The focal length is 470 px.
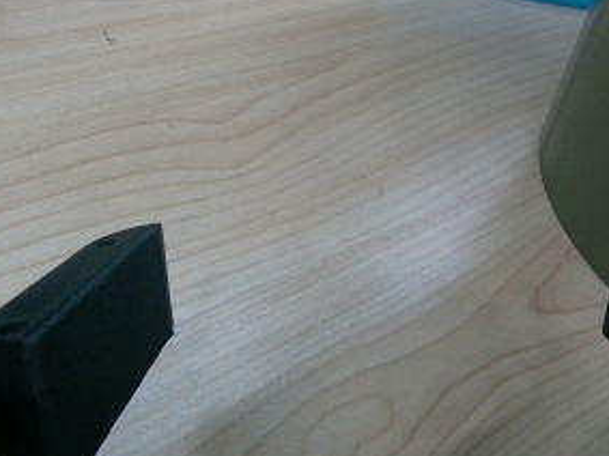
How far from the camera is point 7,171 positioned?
16.6cm

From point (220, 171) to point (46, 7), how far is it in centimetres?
14.1

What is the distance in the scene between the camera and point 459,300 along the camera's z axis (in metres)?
0.135

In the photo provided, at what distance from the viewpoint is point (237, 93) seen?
193mm

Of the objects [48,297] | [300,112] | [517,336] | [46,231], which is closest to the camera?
[48,297]

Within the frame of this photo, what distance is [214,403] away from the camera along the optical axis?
0.388 ft

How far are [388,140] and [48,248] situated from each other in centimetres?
11.9

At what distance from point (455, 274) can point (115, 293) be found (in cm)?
10.0

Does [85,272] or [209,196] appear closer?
[85,272]

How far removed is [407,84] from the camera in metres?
0.199

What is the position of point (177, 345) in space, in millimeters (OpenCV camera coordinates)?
(-33, 31, 127)

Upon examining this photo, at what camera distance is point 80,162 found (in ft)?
0.553

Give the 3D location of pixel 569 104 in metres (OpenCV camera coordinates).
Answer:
(0.088, -0.041, 0.148)

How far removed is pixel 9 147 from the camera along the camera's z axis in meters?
0.173

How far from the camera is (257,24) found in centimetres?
22.6

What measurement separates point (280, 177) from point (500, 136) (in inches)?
3.49

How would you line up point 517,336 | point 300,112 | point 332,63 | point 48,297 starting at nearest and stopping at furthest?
point 48,297 < point 517,336 < point 300,112 < point 332,63

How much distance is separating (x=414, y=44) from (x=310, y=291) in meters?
0.143

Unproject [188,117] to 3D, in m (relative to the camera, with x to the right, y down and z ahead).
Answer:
(-0.044, -0.042, 0.184)

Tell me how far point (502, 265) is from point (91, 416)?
0.391ft

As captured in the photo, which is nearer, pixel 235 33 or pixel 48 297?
pixel 48 297

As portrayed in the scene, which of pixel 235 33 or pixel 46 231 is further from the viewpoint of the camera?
pixel 235 33

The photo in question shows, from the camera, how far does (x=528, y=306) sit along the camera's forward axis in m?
0.134
